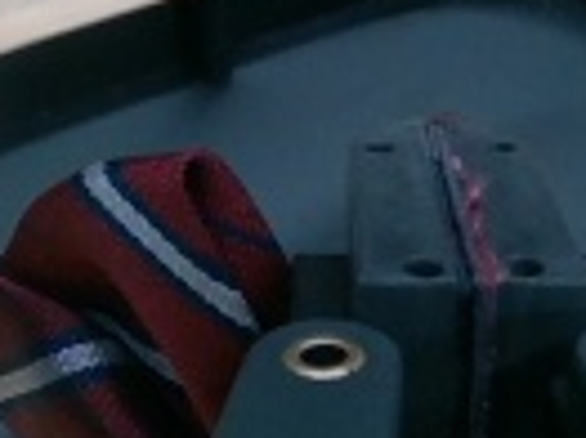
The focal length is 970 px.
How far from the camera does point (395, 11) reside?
0.340 m

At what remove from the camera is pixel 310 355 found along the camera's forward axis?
0.074 m

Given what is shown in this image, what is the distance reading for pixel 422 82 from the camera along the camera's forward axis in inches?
12.62

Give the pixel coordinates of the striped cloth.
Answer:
[105,283]

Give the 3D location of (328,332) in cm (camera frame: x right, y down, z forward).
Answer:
(0.3, 0.9, 7.5)

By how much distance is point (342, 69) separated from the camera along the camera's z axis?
32.3 cm

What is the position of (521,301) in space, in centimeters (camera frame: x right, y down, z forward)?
(1.9, 0.7, 8.1)

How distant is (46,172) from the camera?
294mm

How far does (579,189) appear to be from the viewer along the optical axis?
297mm

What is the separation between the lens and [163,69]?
0.312m

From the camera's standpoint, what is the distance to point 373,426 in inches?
2.57
